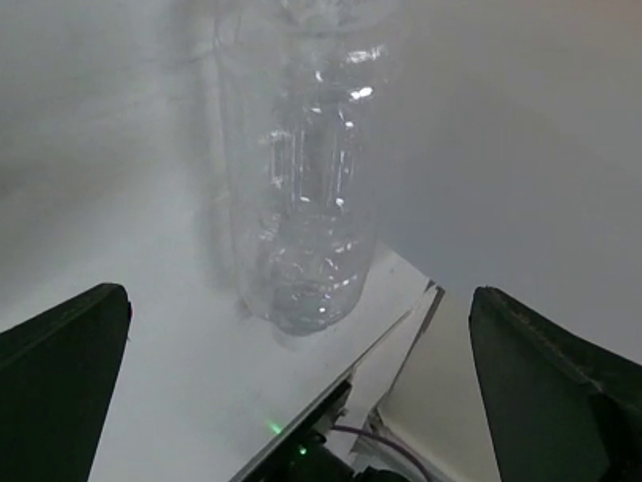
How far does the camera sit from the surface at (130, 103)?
7.5 in
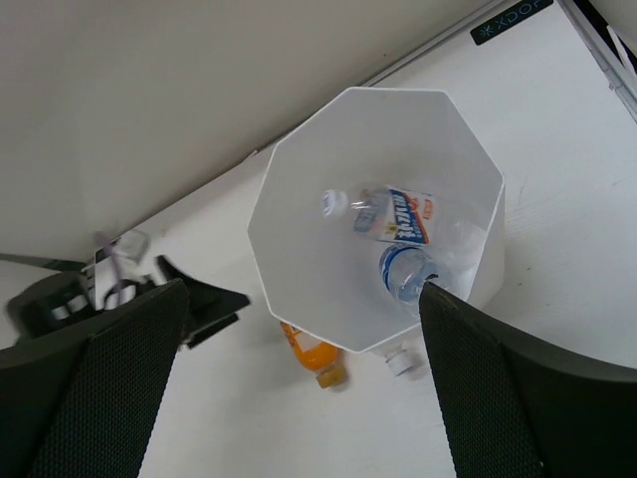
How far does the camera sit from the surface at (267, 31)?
21.9 in
